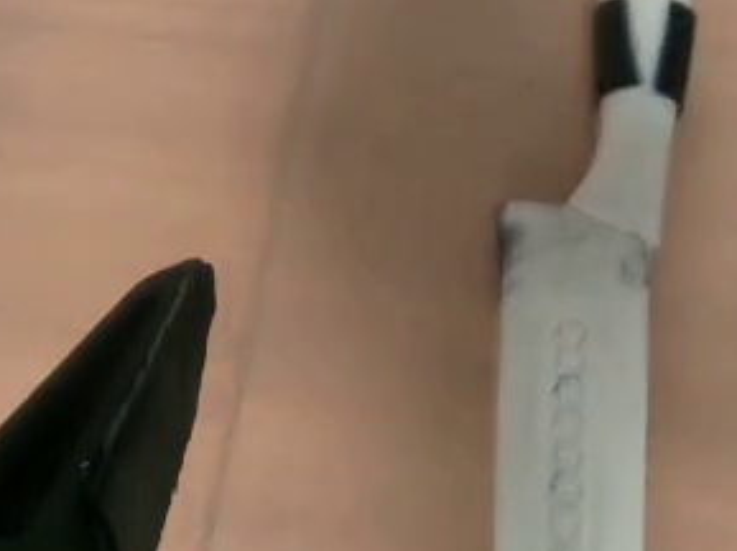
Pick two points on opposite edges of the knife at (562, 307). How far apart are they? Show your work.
Actual span ≈ 4.6 cm
Endpoints: (501, 302), (649, 315)
Apparent span = √((649 - 501)² + (315 - 302)²) = 149 px
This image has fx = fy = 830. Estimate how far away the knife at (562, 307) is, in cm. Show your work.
Depth = focal length × actual span / apparent span = 830 × 4.6 / 149 = 25.6 cm
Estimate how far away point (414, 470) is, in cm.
25.6
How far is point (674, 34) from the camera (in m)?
0.274
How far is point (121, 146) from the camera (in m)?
0.280
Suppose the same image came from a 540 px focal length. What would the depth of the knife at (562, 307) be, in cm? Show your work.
Depth = focal length × actual span / apparent span = 540 × 4.6 / 149 = 16.7 cm
